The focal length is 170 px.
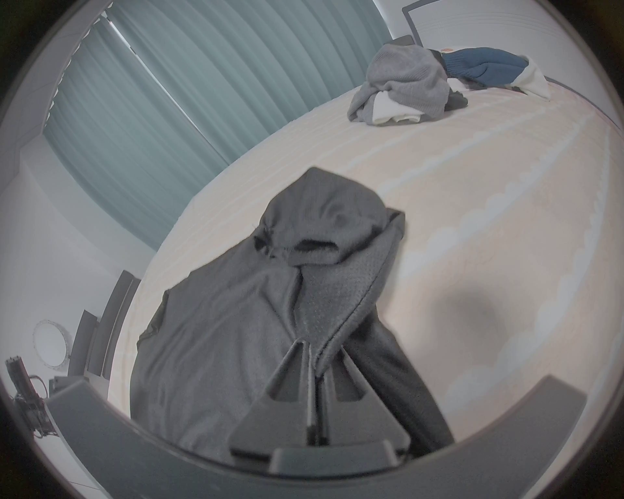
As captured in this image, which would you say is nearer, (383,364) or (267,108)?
(383,364)

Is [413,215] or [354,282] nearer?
[354,282]

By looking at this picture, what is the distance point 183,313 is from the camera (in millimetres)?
177

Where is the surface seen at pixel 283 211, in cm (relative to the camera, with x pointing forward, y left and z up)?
(15.1, 2.5, 3.5)

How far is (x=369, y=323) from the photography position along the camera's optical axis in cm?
7.9

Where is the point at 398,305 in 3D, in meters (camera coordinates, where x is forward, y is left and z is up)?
(0.087, -0.050, -0.032)

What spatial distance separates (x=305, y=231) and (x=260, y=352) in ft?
0.292

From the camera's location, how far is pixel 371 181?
15.9cm

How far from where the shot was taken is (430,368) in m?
0.060

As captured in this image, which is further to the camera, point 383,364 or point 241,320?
point 241,320

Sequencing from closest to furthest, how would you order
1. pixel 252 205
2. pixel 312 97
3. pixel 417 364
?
pixel 417 364 → pixel 252 205 → pixel 312 97

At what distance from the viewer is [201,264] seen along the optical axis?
0.821 feet

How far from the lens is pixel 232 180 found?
0.546m

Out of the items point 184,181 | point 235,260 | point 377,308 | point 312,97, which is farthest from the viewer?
point 184,181

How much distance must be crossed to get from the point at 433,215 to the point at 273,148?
1.921 ft

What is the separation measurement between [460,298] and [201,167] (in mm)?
1728

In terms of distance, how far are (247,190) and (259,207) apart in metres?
0.136

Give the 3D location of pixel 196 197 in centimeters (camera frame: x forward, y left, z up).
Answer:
(97.5, 78.1, 35.3)

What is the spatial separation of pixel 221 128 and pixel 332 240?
1.517m

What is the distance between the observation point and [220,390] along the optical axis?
91mm

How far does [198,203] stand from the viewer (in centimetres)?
74.2

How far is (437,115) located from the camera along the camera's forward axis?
163mm

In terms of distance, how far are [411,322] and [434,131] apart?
0.235 m
